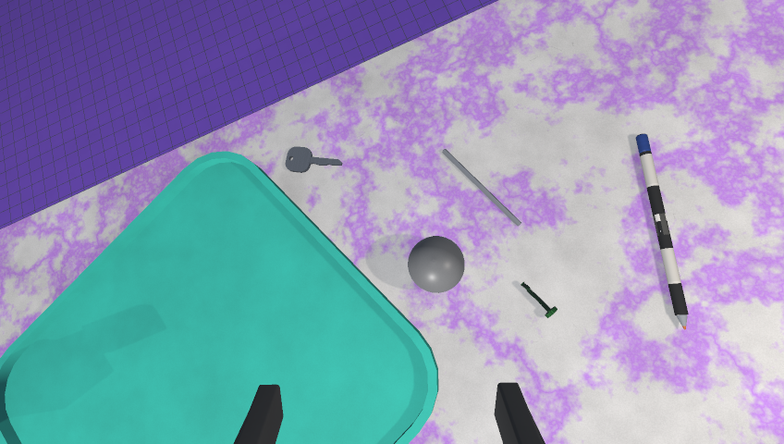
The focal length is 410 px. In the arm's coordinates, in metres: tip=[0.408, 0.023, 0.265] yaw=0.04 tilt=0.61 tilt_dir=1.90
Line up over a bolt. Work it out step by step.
Bolt: at (540, 301)
Where the gripper would land if it went straight down: (435, 351)
Error right in the picture ≈ 0.075 m
Error up in the picture ≈ 0.035 m
Picture right, in the arm's axes = (cos(yaw), sin(yaw)) = (cos(0.04), sin(0.04)) = (0.999, 0.040)
Picture up, in the arm's axes = (-sin(yaw), cos(yaw)) = (-0.040, 0.999)
Move = error right × picture right + error up × picture up = 0.075 × (0.999, 0.040) + 0.035 × (-0.040, 0.999) = (0.074, 0.038) m
Goal = tip + move = (0.408, 0.023) + (0.074, 0.038) = (0.482, 0.061) m
Length of the move = √(0.074² + 0.038²) = 0.083 m
Lined up before the move (within 0.02 m)? 0.083 ≥ 0.02, so no
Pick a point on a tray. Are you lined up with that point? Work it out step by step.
Tray: at (217, 330)
Where the gripper would land if it went straight down: (435, 351)
Error right in the picture ≈ -0.178 m
Error up in the picture ≈ 0.015 m
Picture right, in the arm's axes = (cos(yaw), sin(yaw)) = (cos(0.04), sin(0.04)) = (0.999, 0.040)
Picture up, in the arm's axes = (-sin(yaw), cos(yaw)) = (-0.040, 0.999)
Move = error right × picture right + error up × picture up = -0.178 × (0.999, 0.040) + 0.015 × (-0.040, 0.999) = (-0.178, 0.008) m
Goal = tip + move = (0.408, 0.023) + (-0.178, 0.008) = (0.230, 0.031) m
Length of the move = √((-0.178)² + 0.008²) = 0.178 m
Lined up (within 0.02 m)? 0.178 ≥ 0.02, so no
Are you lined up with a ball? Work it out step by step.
Ball: at (436, 264)
Where the gripper would land if it went straight down: (435, 351)
Error right in the picture ≈ 0.005 m
Error up in the picture ≈ 0.060 m
Picture right, in the arm's axes = (cos(yaw), sin(yaw)) = (cos(0.04), sin(0.04)) = (0.999, 0.040)
Picture up, in the arm's axes = (-sin(yaw), cos(yaw)) = (-0.040, 0.999)
Move = error right × picture right + error up × picture up = 0.005 × (0.999, 0.040) + 0.060 × (-0.040, 0.999) = (0.003, 0.060) m
Goal = tip + move = (0.408, 0.023) + (0.003, 0.060) = (0.411, 0.083) m
Length of the move = √(0.003² + 0.060²) = 0.060 m
Lined up (within 0.02 m)? 0.060 ≥ 0.02, so no
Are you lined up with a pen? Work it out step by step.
Pen: at (662, 229)
Where the gripper would land if it went straight down: (435, 351)
Error right in the picture ≈ 0.159 m
Error up in the picture ≈ 0.083 m
Picture right, in the arm's axes = (cos(yaw), sin(yaw)) = (cos(0.04), sin(0.04)) = (0.999, 0.040)
Picture up, in the arm's axes = (-sin(yaw), cos(yaw)) = (-0.040, 0.999)
Move = error right × picture right + error up × picture up = 0.159 × (0.999, 0.040) + 0.083 × (-0.040, 0.999) = (0.156, 0.089) m
Goal = tip + move = (0.408, 0.023) + (0.156, 0.089) = (0.564, 0.112) m
Length of the move = √(0.156² + 0.089²) = 0.180 m
Lined up (within 0.02 m)? 0.180 ≥ 0.02, so no
